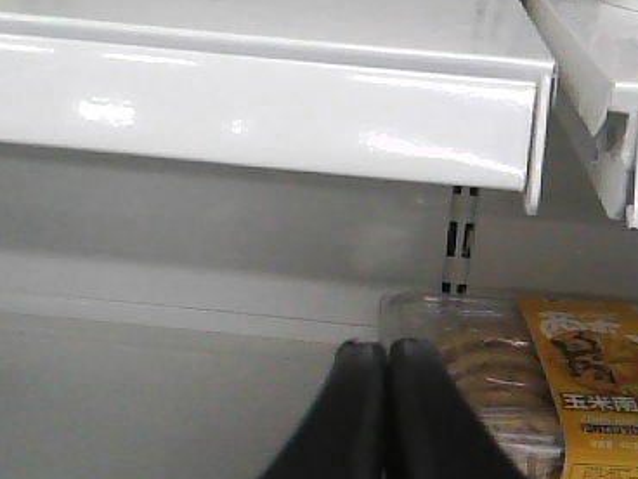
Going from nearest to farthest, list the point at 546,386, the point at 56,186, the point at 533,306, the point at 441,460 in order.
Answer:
the point at 441,460, the point at 546,386, the point at 533,306, the point at 56,186

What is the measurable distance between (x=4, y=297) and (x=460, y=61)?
1.791ft

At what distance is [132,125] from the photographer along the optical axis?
0.23 m

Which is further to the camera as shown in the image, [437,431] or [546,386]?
[546,386]

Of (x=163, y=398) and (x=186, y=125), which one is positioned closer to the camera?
(x=186, y=125)

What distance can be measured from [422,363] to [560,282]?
52.8cm

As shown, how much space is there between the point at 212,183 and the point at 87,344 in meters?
0.15

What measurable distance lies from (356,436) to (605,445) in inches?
13.78

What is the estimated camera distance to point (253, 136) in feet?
0.73

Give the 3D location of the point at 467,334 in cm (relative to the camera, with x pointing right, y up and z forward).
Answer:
(8.8, -5.6, 50.8)

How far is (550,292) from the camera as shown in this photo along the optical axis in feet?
2.02

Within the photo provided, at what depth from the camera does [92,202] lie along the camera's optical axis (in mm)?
643

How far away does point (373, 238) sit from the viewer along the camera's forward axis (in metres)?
0.62

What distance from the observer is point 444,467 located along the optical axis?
0.276 ft

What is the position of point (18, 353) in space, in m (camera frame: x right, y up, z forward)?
(-0.213, -0.080, 0.641)

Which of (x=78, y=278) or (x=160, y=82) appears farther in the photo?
(x=78, y=278)

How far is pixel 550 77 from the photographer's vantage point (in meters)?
0.22

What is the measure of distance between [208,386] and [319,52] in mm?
416

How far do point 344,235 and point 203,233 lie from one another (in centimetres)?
10.3

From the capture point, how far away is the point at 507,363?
0.47 m

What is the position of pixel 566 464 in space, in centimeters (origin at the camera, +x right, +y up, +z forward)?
(11.7, -10.6, 40.8)

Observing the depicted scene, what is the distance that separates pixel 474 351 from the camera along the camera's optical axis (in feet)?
1.61

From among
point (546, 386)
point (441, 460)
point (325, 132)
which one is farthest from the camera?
point (546, 386)
